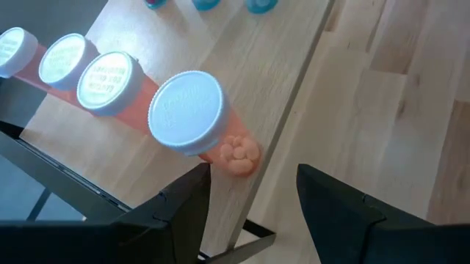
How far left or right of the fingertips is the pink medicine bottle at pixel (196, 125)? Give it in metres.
That's 0.023 m left.
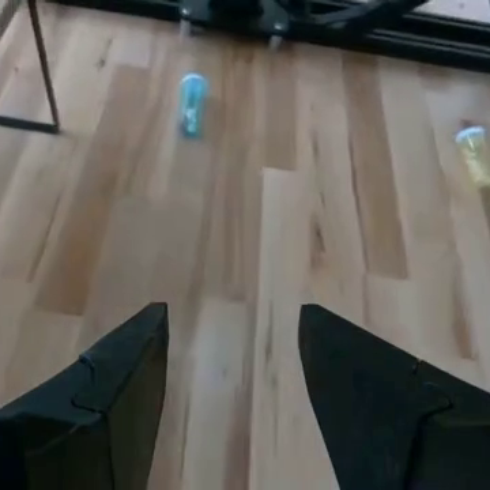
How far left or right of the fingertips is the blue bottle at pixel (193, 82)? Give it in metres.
That's 0.019 m left.
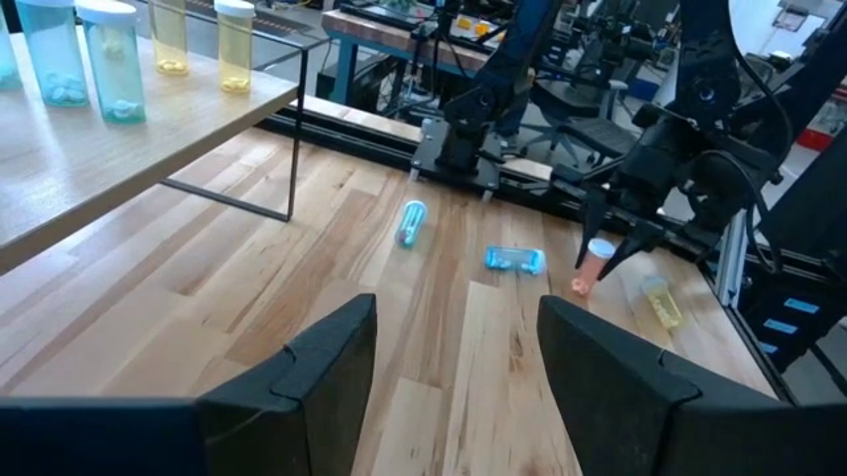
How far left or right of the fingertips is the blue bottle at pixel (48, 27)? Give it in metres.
That's 0.214 m left.
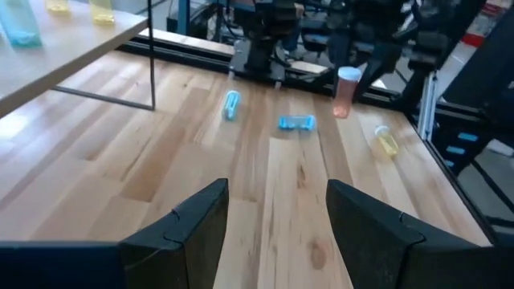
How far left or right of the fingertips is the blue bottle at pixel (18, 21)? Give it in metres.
That's 0.213 m left.
